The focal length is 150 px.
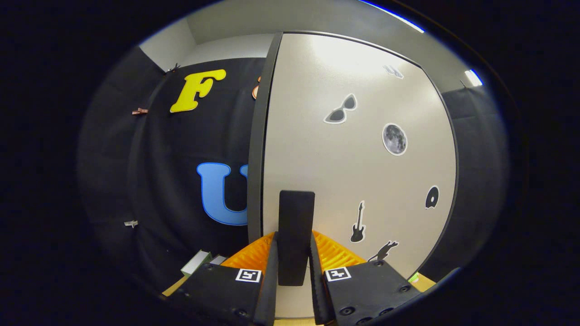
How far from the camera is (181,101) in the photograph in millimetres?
524

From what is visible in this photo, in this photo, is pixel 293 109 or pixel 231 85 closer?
pixel 293 109

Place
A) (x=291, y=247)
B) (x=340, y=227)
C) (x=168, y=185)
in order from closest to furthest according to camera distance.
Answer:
1. (x=291, y=247)
2. (x=340, y=227)
3. (x=168, y=185)

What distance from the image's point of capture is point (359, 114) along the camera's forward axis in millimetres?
149

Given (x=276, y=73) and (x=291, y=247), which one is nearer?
(x=291, y=247)

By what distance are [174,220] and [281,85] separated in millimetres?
761

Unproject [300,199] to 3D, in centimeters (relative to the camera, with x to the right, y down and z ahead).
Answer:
(0.8, 3.1, 11.4)

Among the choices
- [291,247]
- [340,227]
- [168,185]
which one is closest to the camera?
[291,247]

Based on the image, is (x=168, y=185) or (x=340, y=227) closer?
(x=340, y=227)

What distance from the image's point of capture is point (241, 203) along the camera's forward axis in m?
0.53

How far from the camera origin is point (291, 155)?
0.484ft

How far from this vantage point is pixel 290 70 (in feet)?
0.50

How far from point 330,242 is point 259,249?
0.06 meters

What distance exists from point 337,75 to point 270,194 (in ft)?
0.63

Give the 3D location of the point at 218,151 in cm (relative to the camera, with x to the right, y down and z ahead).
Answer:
(-29.9, -7.2, 54.1)

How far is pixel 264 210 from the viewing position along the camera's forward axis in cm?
14.3

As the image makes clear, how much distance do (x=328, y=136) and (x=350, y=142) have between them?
0.03 metres

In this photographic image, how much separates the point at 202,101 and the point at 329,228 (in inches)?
29.85

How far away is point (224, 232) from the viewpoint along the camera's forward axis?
504 mm

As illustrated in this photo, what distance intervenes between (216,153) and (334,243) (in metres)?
0.57

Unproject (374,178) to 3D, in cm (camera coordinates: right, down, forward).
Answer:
(9.8, 1.6, 14.8)

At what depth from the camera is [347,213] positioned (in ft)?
0.48

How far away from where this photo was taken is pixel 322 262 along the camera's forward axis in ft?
0.25
